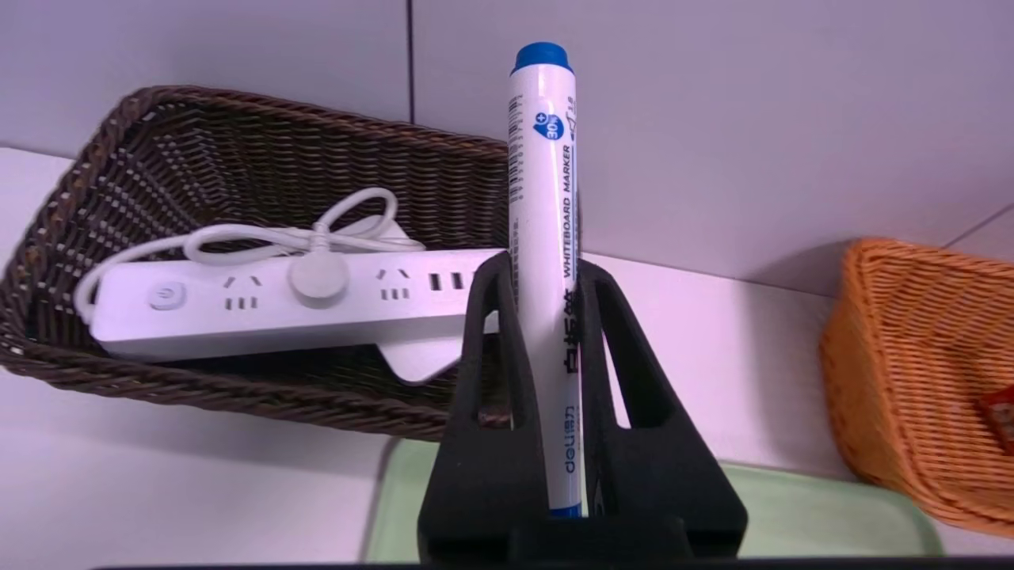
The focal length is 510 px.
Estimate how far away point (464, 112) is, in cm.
33.1
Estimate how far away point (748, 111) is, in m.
0.304
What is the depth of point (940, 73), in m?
0.270
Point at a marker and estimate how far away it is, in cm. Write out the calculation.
Pixel: (545, 237)
Endpoints: (514, 280), (577, 278)
Apparent size = √((577 - 514)² + (280 - 278)²) = 63 px
True size ≈ 1.5 cm
Depth = focal length · true size / apparent size = 510 · 1.5 / 63 = 12.1 cm
